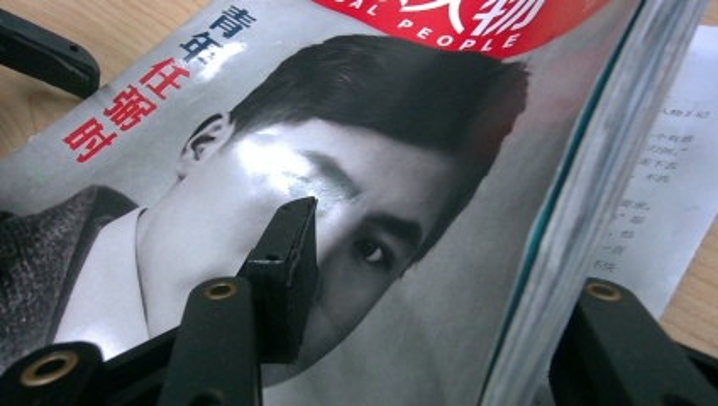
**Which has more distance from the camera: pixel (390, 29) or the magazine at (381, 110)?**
pixel (390, 29)

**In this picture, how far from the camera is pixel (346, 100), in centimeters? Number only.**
13.3

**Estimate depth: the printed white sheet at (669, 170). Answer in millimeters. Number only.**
118

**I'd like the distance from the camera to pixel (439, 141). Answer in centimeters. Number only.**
11.8

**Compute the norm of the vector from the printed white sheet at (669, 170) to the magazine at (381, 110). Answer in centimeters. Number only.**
9.5

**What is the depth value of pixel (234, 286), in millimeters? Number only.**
69

